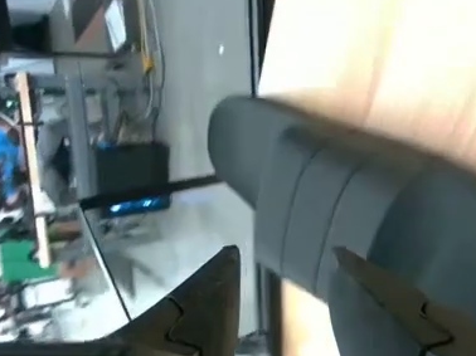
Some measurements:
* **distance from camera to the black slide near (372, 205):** 17.8 cm.
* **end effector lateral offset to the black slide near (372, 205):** Right: 4.3 cm.
